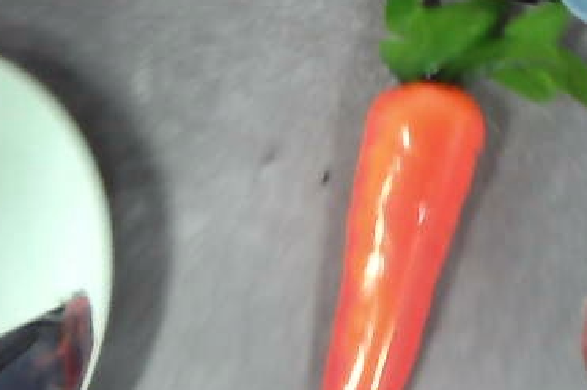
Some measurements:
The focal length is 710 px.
[request] Cropping away the half of the image with the carrot at (392, 263), which half would be kept, right or left?
[reply] left
[request] In a right-to-left scan of the image, is the carrot at (392, 263) met before or after the midpoint?
[reply] before
